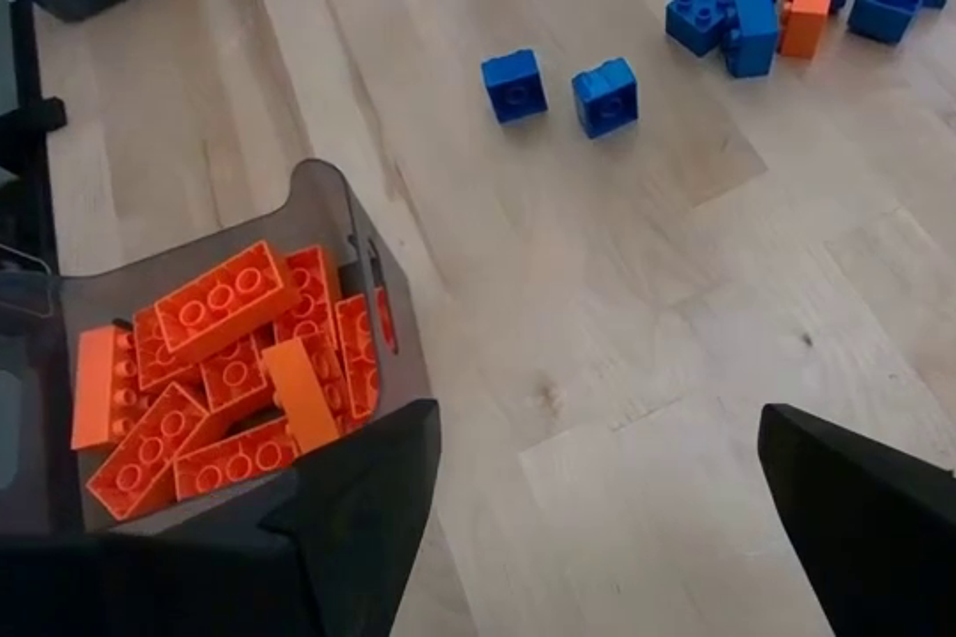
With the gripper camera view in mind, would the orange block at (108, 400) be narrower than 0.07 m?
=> yes
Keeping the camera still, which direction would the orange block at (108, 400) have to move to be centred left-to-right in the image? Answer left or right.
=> right
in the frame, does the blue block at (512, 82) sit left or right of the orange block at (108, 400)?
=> right
